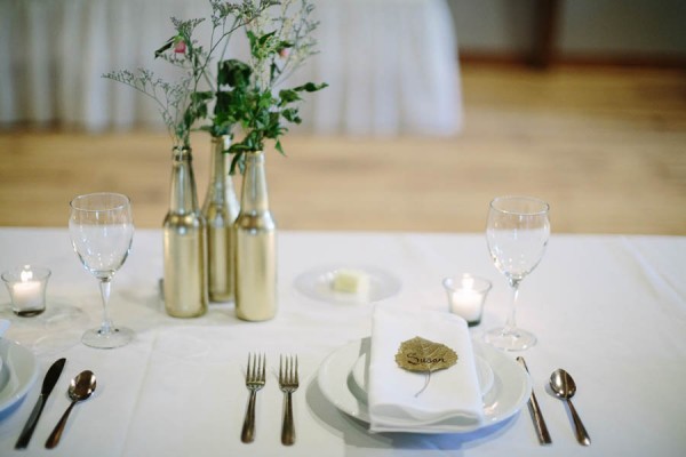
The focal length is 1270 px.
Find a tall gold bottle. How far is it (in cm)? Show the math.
Location: (255, 246)
Edges: (254, 152), (256, 320)
Apparent size = sqrt((256 - 254)**2 + (320 - 152)**2) = 168 px
True size ~ 22.6 cm
Distance from the camera = focal length * true size / apparent size = 1270 * 22.6 / 168 = 170.8 cm
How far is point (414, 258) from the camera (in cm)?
200.4
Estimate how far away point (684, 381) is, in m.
1.60
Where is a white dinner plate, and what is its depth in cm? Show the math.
Location: (493, 400)
Edges: (317, 379), (529, 389)
Apparent size = sqrt((529 - 317)**2 + (389 - 379)**2) = 212 px
True size ~ 25.5 cm
Distance from the camera = focal length * true size / apparent size = 1270 * 25.5 / 212 = 152.8 cm
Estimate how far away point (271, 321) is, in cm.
174.4
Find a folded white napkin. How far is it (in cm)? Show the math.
Location: (404, 384)
Edges: (392, 303), (443, 432)
Apparent size = sqrt((443 - 392)**2 + (432 - 303)**2) = 139 px
True size ~ 16.0 cm
Distance from the camera = focal length * true size / apparent size = 1270 * 16.0 / 139 = 146.2 cm
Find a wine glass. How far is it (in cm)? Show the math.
Location: (103, 253)
Edges: (98, 193), (108, 347)
Apparent size = sqrt((108 - 98)**2 + (347 - 193)**2) = 154 px
True size ~ 20.0 cm
Distance from the camera = focal length * true size / apparent size = 1270 * 20.0 / 154 = 164.9 cm
